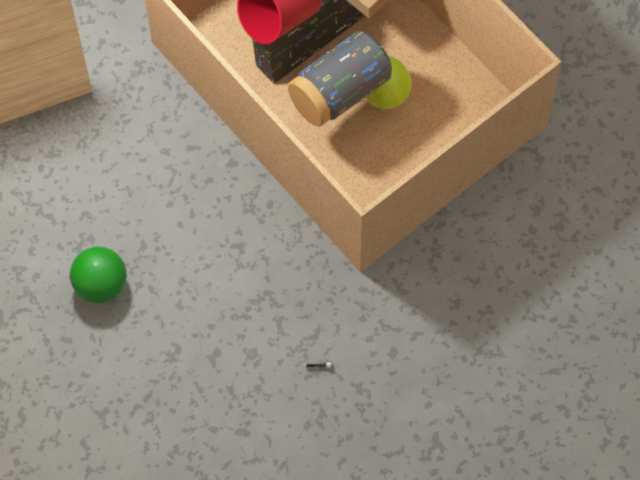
- range the ball at (98, 274) to the jar at (340, 79): 0.4 metres
- the jar at (340, 79) camera depth: 2.5 metres
- depth of the point at (62, 428): 2.5 metres
